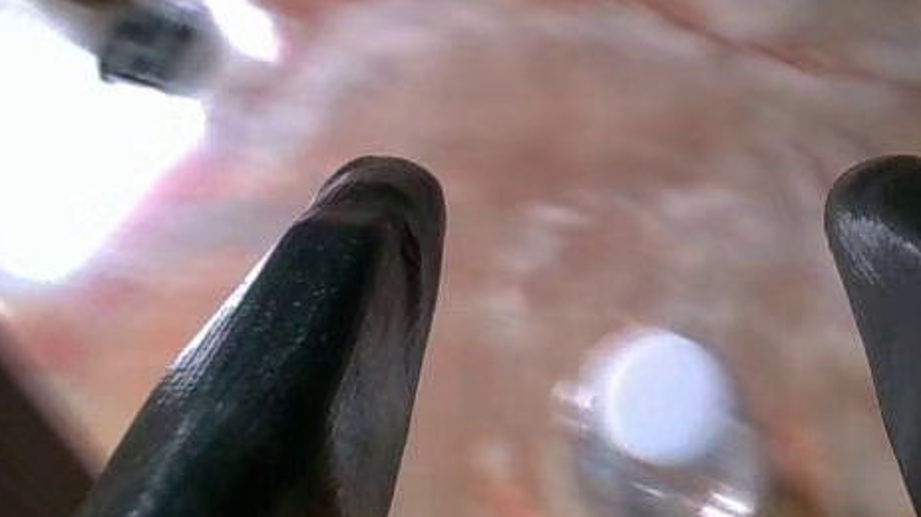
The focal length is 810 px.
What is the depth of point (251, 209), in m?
0.364
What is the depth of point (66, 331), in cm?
34.6
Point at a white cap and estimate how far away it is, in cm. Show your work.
Pixel: (661, 390)
Edges: (631, 456), (688, 340)
Size in the image = √((688 − 631)² + (456 − 340)²) = 129 px
Physical size ≈ 2.7 cm
Depth = focal length × physical size / size in the image = 810 × 2.7 / 129 = 17.0 cm
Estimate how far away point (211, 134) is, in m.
0.388
